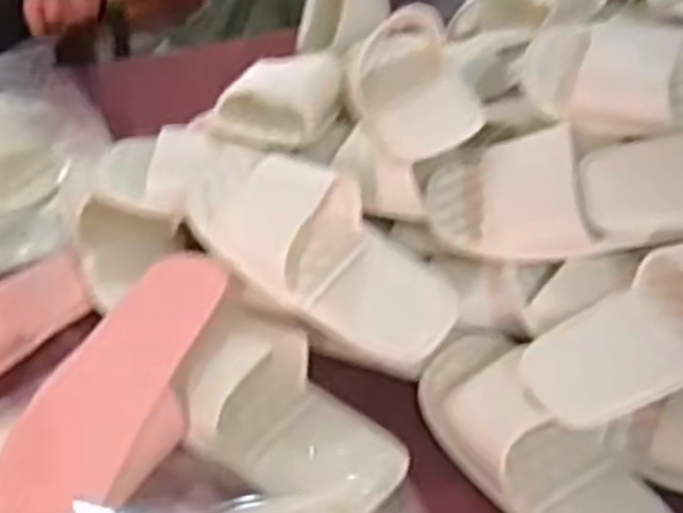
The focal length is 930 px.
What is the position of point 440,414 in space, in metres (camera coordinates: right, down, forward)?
(0.067, 0.108, 0.631)

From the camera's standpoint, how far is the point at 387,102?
0.753 metres

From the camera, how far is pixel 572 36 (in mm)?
719

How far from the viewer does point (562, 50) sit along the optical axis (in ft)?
2.356

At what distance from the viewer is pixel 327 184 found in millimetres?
678

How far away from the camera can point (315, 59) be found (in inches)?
31.94

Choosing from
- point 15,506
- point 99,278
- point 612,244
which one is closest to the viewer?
point 15,506

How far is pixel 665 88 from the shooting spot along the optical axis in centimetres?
64.4

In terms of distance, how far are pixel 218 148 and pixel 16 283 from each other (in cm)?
19.8

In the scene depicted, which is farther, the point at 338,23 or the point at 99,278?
the point at 338,23

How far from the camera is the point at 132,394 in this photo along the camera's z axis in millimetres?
622

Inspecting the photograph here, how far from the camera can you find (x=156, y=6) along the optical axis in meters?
2.437

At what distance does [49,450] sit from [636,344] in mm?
387

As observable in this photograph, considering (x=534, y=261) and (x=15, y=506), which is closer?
(x=15, y=506)

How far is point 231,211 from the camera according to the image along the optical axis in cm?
69.1

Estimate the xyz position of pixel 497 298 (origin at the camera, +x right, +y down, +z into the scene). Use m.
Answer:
(0.116, 0.031, 0.682)

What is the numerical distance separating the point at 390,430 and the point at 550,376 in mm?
118

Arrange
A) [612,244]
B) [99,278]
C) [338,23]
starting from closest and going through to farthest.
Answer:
1. [612,244]
2. [99,278]
3. [338,23]

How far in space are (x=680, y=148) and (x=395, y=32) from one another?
0.286m

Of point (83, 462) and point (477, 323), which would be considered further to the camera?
point (477, 323)

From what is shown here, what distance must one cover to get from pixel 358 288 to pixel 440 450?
0.127m

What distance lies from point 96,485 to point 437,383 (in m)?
0.235

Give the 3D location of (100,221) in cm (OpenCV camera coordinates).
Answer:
(-19.7, -2.9, 77.2)
